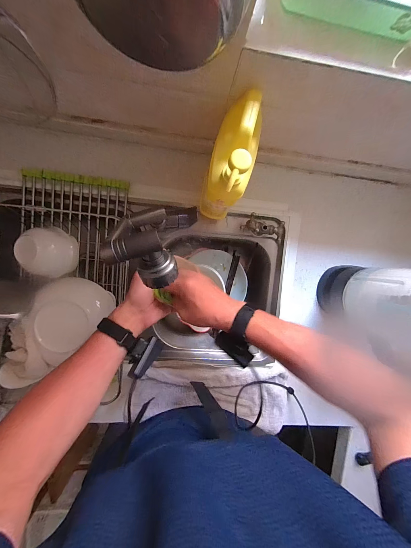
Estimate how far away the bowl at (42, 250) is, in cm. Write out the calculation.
Opposite edges: (13, 253), (79, 253)
Actual span ≈ 14.0 cm
Span in the image = 79 - 13 = 66 px
Focal length ≈ 230 px
Depth = focal length · actual span / span in the image = 230 · 14.0 / 66 = 48.8 cm
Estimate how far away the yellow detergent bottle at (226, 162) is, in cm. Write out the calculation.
Opposite edges: (253, 89), (215, 220)
Actual span ≈ 23.7 cm
Span in the image = √((253 - 215)² + (220 - 89)²) = 136 px
Depth = focal length · actual span / span in the image = 230 · 23.7 / 136 = 40.1 cm
